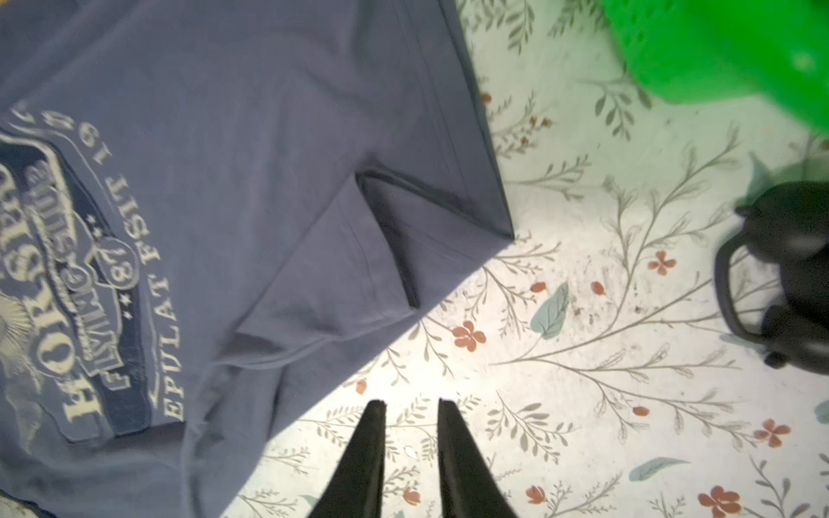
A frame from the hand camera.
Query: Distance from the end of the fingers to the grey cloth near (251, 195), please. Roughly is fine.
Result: 166 millimeters
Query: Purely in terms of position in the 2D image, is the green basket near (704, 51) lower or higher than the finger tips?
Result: higher
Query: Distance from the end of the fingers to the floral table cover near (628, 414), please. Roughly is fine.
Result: 150 millimeters
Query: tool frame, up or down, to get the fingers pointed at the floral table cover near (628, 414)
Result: down
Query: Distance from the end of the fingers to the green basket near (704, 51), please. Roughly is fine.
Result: 145 millimeters
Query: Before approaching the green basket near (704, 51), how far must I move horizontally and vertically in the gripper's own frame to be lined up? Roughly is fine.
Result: 95 millimeters right, then 100 millimeters up
